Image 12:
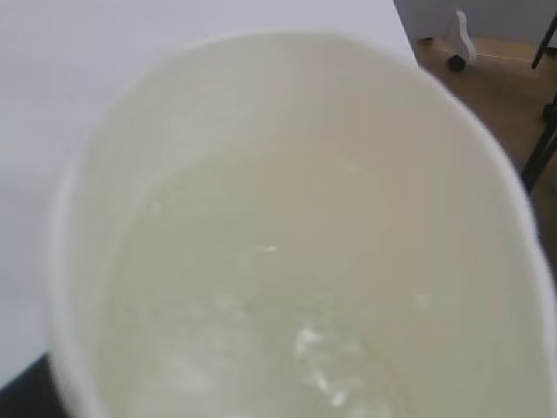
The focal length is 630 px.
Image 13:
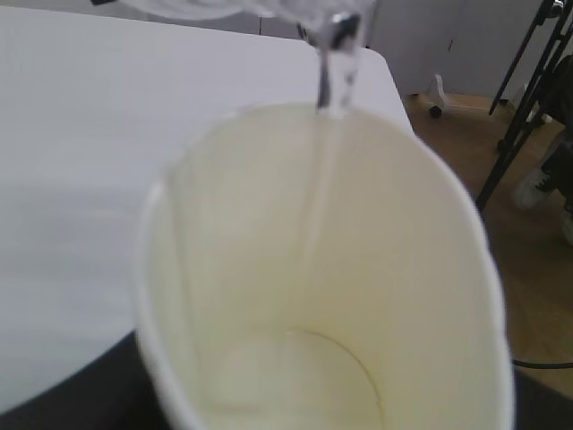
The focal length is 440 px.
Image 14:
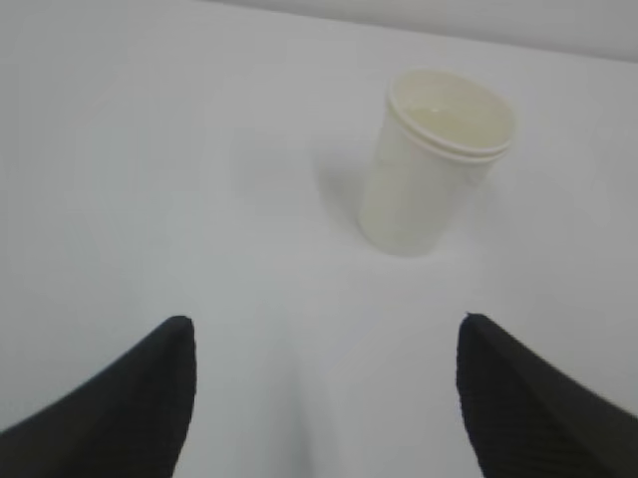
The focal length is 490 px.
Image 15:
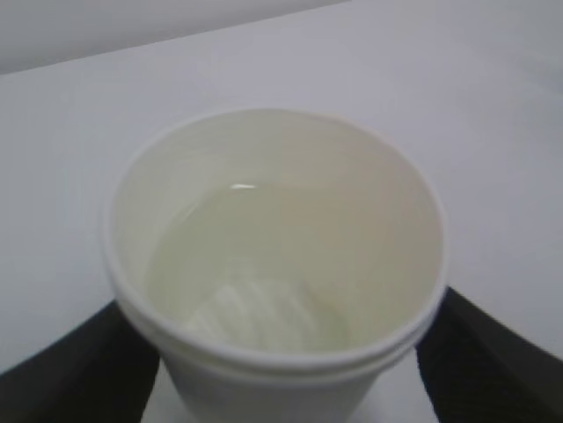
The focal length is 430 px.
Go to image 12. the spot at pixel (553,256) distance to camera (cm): 138.3
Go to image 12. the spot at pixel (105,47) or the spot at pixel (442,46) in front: spot at pixel (105,47)
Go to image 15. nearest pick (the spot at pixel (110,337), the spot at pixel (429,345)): spot at pixel (110,337)
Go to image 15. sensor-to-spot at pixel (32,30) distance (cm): 30.9
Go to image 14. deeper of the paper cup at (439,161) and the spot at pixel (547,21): spot at pixel (547,21)
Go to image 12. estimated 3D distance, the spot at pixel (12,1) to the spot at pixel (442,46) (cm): 175.0
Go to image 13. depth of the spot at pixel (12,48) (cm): 41.5
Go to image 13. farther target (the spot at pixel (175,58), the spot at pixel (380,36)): spot at pixel (380,36)
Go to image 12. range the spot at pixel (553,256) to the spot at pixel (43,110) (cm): 128.9
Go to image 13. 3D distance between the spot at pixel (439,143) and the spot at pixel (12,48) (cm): 154.1
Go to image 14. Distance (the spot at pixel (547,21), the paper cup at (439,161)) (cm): 43.7
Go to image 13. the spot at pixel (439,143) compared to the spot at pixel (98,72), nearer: spot at pixel (98,72)
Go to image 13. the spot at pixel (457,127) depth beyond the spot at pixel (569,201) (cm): 48.4
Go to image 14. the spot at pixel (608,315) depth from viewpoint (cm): 28.0
